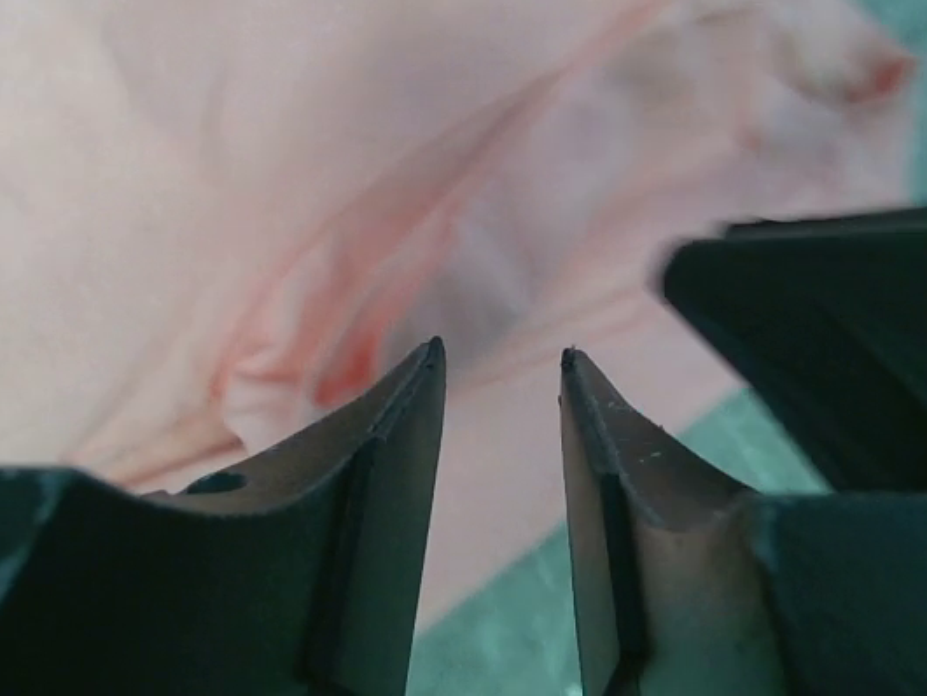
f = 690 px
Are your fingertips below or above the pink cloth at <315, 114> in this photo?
below
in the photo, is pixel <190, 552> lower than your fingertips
yes
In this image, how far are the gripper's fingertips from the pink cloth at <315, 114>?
9.7 cm
